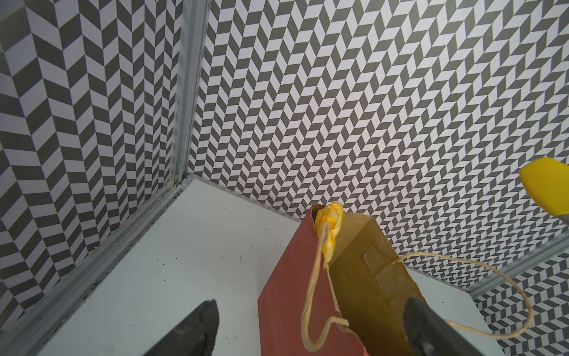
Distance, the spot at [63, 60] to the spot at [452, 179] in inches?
29.4
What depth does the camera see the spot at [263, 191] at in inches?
22.5
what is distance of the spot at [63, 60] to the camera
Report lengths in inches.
8.0
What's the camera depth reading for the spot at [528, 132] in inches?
18.0
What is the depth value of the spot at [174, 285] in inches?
14.0
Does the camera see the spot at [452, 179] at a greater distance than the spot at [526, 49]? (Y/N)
Y
